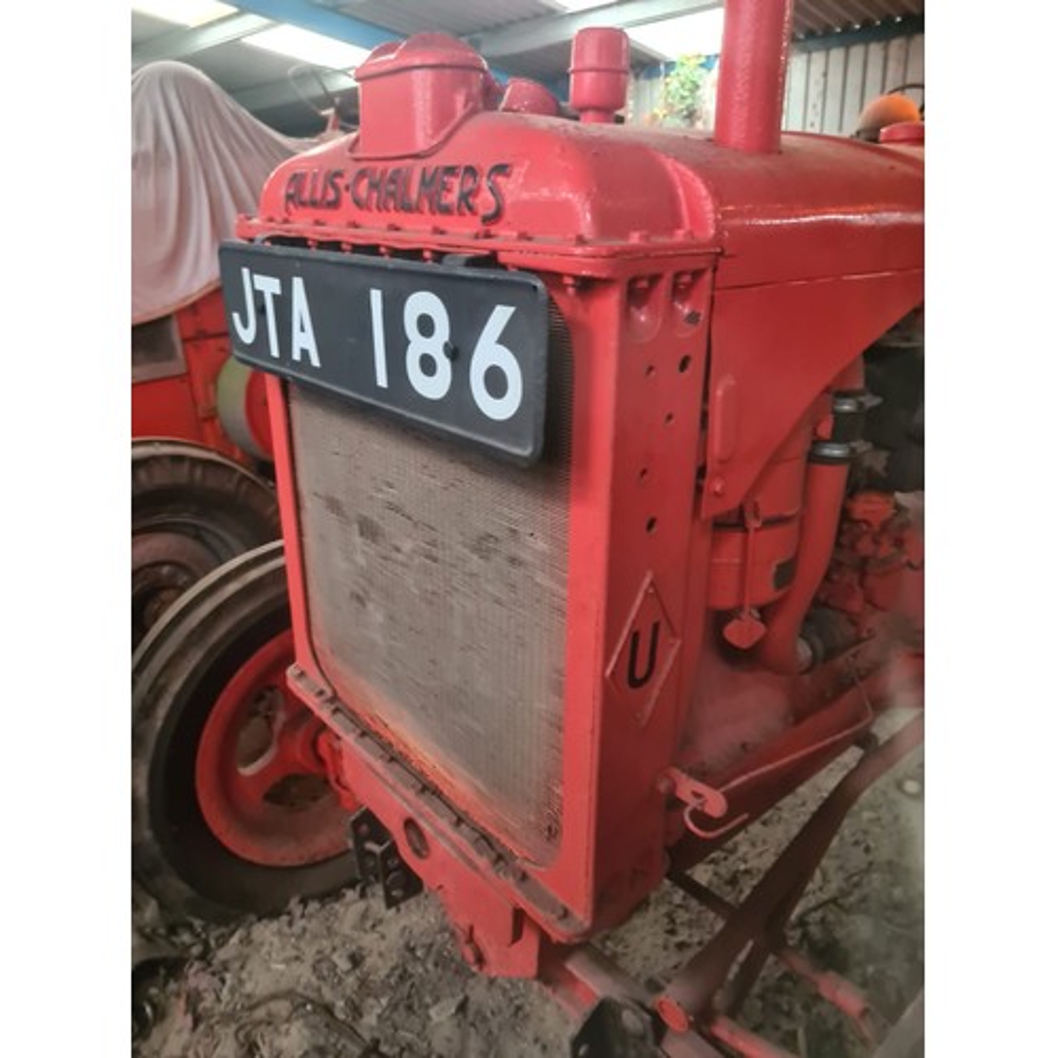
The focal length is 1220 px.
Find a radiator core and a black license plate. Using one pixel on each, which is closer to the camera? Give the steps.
Radiator core: pixel (445, 597), depth: about 173.2 cm
Black license plate: pixel (398, 337), depth: about 151.5 cm
Compare the depths: 151.5 < 173.2
Closer: black license plate
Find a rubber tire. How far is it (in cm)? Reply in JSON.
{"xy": [174, 741], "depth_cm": 223.2}
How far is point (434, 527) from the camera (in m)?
1.704
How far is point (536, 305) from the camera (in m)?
1.347
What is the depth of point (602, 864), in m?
1.633
